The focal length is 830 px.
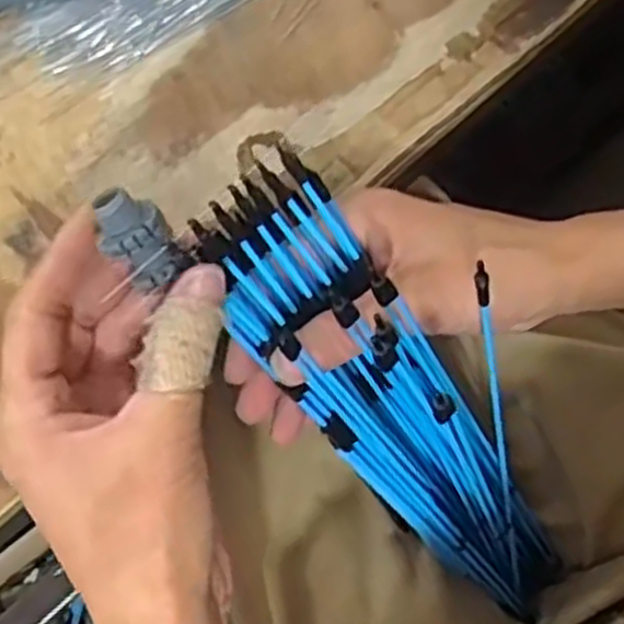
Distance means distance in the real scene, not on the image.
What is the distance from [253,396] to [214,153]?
117 mm

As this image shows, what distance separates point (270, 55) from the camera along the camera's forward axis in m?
0.387

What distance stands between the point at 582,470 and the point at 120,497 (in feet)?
0.904

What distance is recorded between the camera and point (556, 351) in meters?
0.443

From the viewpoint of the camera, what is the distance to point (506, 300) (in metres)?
0.320

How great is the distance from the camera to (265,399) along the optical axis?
1.075 feet

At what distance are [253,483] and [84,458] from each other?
156 mm

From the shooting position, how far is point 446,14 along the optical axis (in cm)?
38.7

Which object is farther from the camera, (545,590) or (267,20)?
(545,590)

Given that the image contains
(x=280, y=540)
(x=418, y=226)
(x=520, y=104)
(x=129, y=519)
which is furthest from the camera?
(x=520, y=104)

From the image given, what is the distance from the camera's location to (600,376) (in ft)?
1.453

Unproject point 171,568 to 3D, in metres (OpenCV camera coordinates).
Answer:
(-0.043, 0.078, 0.259)

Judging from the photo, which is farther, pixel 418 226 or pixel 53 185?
pixel 53 185

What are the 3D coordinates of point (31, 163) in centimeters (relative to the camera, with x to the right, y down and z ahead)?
(-12.7, -6.7, 37.5)

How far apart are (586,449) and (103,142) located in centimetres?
29.2

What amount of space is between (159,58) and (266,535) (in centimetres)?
23.4

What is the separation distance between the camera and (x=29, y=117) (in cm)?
37.9

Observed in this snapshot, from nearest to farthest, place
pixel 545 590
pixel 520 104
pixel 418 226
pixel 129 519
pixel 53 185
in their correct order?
pixel 129 519 → pixel 418 226 → pixel 53 185 → pixel 545 590 → pixel 520 104

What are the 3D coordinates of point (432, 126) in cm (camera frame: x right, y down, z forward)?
(5.6, -8.5, 37.8)

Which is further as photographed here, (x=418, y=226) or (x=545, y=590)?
(x=545, y=590)

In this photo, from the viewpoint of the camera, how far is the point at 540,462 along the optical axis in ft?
1.492

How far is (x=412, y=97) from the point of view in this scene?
37.7 centimetres

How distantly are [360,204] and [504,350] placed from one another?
15.9cm
